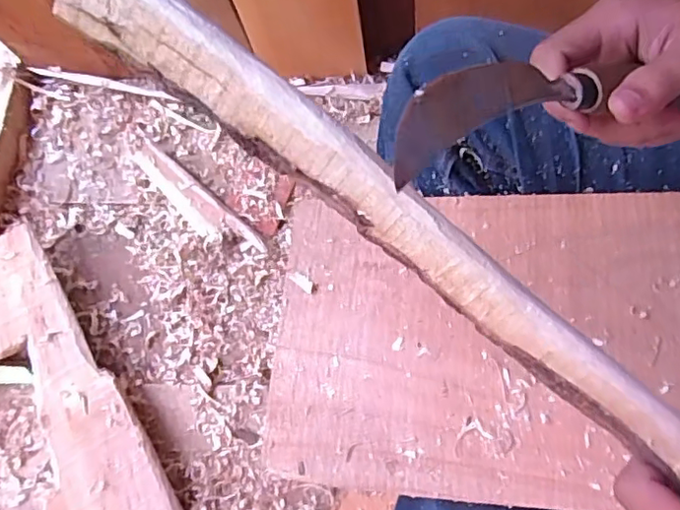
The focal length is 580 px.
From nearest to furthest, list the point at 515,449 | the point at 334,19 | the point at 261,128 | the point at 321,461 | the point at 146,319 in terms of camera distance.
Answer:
the point at 261,128, the point at 515,449, the point at 321,461, the point at 334,19, the point at 146,319

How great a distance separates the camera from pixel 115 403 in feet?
1.846

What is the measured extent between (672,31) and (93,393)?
540 millimetres

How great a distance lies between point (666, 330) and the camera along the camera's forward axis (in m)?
0.343

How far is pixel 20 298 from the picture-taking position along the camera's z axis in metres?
0.595

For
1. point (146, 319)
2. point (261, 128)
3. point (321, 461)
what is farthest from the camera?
point (146, 319)

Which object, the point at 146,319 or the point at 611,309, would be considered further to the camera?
the point at 146,319

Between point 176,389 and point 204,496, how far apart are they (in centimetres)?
10.1

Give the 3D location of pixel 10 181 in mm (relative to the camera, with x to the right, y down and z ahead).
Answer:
(-345, -80, 662)

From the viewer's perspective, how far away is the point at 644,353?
0.344 m

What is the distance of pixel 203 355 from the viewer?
1.944ft

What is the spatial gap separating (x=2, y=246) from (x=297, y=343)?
0.356 m

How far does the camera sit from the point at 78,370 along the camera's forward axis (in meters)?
0.572

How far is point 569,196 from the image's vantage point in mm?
391

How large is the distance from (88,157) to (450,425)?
50.5cm

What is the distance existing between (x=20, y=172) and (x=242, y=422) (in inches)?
14.56

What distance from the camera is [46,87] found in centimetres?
69.3

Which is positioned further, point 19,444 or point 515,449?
point 19,444

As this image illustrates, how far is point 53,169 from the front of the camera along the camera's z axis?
671mm

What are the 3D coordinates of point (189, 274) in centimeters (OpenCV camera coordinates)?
(-14.9, 1.8, 61.6)

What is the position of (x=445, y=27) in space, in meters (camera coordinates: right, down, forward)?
(0.085, -0.183, 0.451)

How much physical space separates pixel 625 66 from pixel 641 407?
0.159 m
